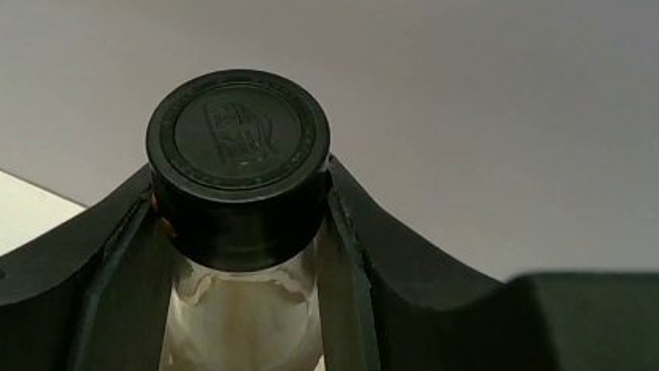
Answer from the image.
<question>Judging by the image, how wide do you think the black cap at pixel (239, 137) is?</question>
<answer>about 0.029 m</answer>
